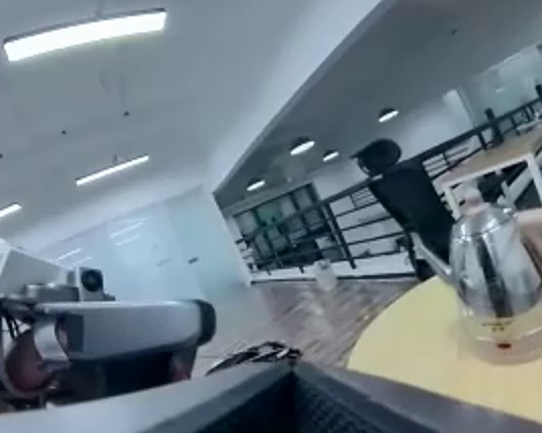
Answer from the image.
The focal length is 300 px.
<question>How far is the spot at pixel (89, 391) from where the picture was taken? Round it. Reply in plain English.</question>
<answer>The spot at pixel (89, 391) appears at a camera distance of 0.2 meters.</answer>
<question>How far is the spot at pixel (526, 144) from where the picture was taken? Round it. Reply in plain English.</question>
<answer>The spot at pixel (526, 144) appears at a camera distance of 1.8 meters.</answer>
<question>How far is the spot at pixel (415, 334) from where the picture was taken? Round it. Reply in plain English.</question>
<answer>The spot at pixel (415, 334) appears at a camera distance of 0.5 meters.</answer>
<question>How far is the spot at pixel (55, 81) from where the picture was taken? Round it. Reply in plain English.</question>
<answer>The spot at pixel (55, 81) appears at a camera distance of 3.2 meters.</answer>
<question>How far is the spot at pixel (100, 253) from where the picture was taken? Round it. Reply in plain English.</question>
<answer>The spot at pixel (100, 253) appears at a camera distance of 5.5 meters.</answer>
